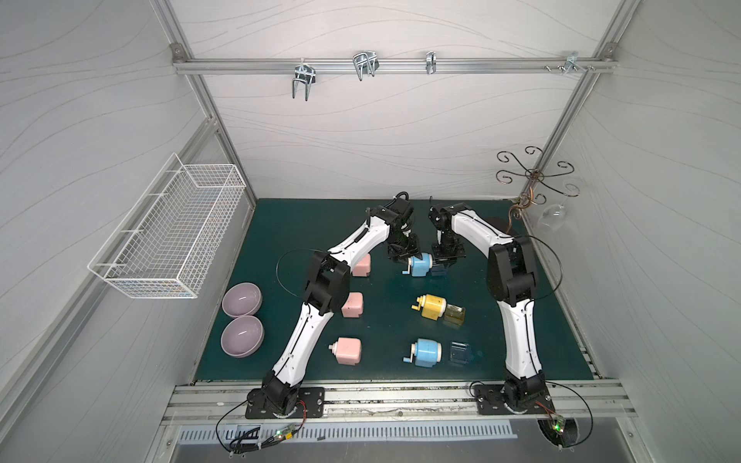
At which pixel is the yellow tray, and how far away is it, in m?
(454, 315), 0.907 m
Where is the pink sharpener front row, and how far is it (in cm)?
(347, 350), 77.2 cm
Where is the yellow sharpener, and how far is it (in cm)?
(432, 306), 85.1 cm
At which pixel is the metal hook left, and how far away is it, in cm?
(305, 74), 80.1 cm
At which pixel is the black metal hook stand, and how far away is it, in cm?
(536, 177), 86.4 cm
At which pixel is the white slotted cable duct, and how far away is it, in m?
(218, 435), 0.657 m
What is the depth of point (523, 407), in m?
0.689
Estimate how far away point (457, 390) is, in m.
0.781
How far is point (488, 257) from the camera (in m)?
0.614
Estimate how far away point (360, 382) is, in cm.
79.3
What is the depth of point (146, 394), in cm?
68.0
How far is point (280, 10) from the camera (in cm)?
74.7
